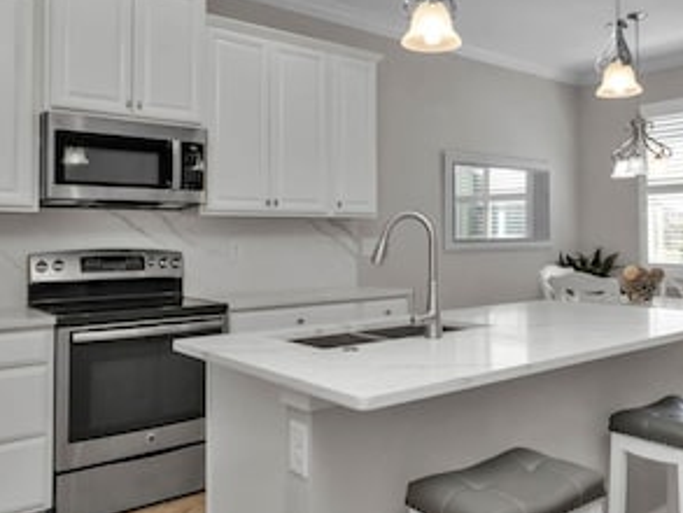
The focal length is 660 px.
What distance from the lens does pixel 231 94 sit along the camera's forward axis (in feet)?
11.7

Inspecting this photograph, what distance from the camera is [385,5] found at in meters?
4.23

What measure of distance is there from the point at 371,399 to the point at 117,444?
78.9 inches

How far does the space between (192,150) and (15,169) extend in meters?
0.78

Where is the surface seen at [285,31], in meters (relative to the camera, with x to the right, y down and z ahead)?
(-0.32, -1.36, 3.98)

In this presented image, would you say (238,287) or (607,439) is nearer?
(607,439)

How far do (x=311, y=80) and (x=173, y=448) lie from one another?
6.85 ft

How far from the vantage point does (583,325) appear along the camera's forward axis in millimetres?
2260

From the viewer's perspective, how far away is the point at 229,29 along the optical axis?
11.7ft

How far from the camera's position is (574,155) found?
232 inches

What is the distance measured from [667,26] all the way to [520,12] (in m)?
1.14

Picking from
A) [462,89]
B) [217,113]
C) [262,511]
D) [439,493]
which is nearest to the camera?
[439,493]

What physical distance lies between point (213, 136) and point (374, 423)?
2231 mm

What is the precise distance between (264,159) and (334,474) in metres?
2.35

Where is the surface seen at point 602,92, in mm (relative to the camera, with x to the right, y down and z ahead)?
(1013, -637, 2417)

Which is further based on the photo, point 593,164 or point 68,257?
point 593,164

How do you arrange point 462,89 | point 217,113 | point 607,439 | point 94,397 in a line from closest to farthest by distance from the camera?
point 607,439, point 94,397, point 217,113, point 462,89

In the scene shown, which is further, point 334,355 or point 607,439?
point 607,439

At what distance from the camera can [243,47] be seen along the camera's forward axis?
11.8 feet

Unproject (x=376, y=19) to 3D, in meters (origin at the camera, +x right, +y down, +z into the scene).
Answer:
(0.26, -1.62, 4.44)

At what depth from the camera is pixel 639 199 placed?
5426mm

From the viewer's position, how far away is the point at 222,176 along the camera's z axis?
140 inches

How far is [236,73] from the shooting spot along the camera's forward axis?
3.58m
